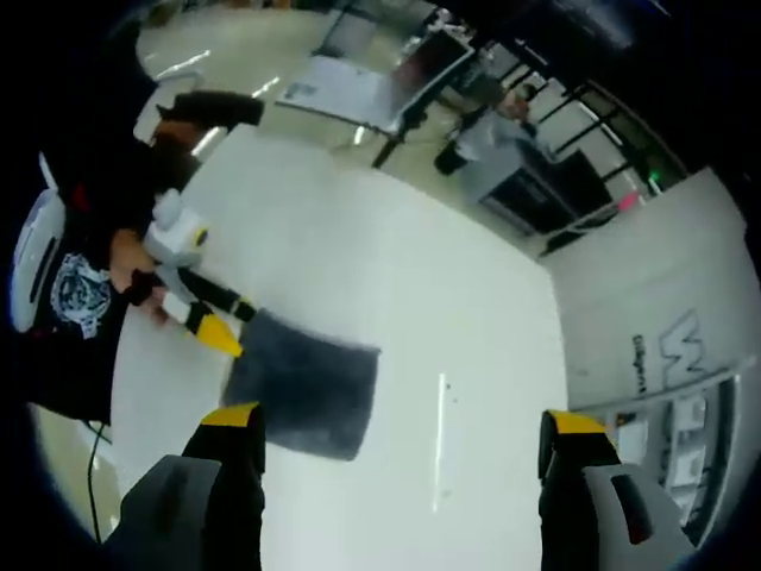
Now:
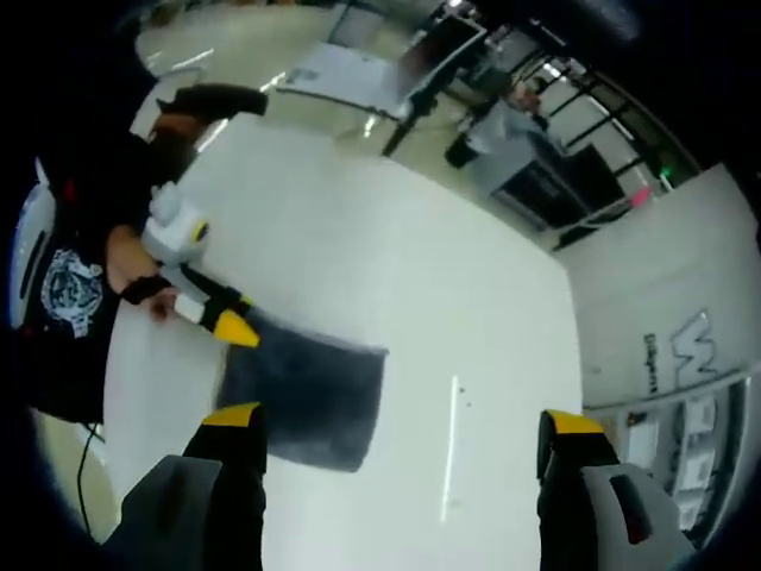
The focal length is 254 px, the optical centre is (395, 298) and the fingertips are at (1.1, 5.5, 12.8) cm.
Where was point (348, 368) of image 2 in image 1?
[344, 365]
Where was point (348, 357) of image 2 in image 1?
[343, 354]
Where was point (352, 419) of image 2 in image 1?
[350, 408]
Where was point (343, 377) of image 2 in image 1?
[339, 374]
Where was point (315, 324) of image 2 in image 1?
[311, 322]
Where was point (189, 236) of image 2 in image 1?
[189, 240]
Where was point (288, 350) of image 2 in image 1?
[288, 348]
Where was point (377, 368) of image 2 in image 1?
[371, 366]
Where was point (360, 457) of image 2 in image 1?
[357, 446]
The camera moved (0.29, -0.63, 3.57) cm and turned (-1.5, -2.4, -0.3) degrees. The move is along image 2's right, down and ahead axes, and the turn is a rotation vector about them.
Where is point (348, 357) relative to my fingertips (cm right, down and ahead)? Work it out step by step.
Same point in image 1: (343, 354)
Lens distortion: too large to triangulate
Estimated depth ~ 32.7 cm
Right of the camera ~ -6.3 cm
Down from the camera ~ 7.9 cm
Offset = (right, down, depth) - fingertips = (-6.3, 7.9, 32.7) - (1.1, 5.5, 12.8) = (-7.4, 2.4, 19.9) cm
Between the fingers? no
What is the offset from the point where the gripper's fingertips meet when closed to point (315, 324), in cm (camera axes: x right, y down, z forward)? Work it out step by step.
Same point in image 1: (311, 322)
Lens distortion: small
Without the rotation = (311, 322) rotated by (1.5, 2.4, 0.3) degrees = (323, 315)
Parallax in y = 315 - 324 = -9 px, too small to triangulate
Estimated depth ~ 34.6 cm
Right of the camera ~ -11.4 cm
Down from the camera ~ 3.7 cm
Offset = (right, down, depth) - fingertips = (-11.4, 3.7, 34.6) - (1.1, 5.5, 12.8) = (-12.5, -1.8, 21.8) cm
Between the fingers? no
